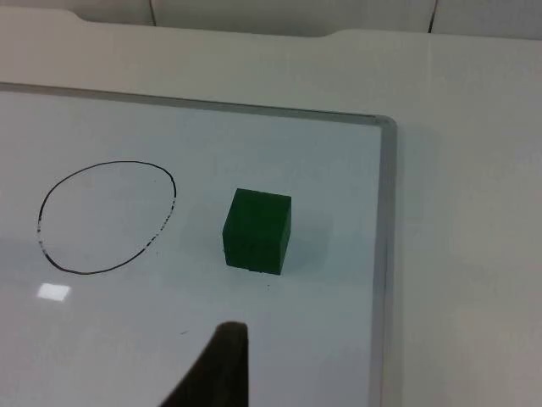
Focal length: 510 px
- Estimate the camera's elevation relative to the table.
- 14.2 inches
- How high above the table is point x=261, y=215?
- 2.0 inches
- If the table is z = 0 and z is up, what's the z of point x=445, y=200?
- 0.0 inches
